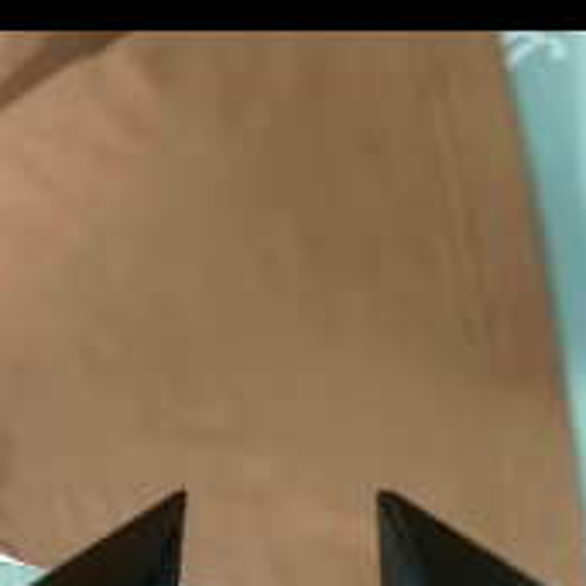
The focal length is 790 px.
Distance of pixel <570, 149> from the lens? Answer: 0.171 m.
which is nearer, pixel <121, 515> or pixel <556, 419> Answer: Pixel <556, 419>.
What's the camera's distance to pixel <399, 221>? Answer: 0.200 m.
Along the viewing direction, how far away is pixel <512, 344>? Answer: 0.190 m.
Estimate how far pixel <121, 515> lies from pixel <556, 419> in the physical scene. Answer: 0.182 m.
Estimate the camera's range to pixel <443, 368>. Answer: 0.203 m.
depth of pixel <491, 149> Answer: 0.181 m.
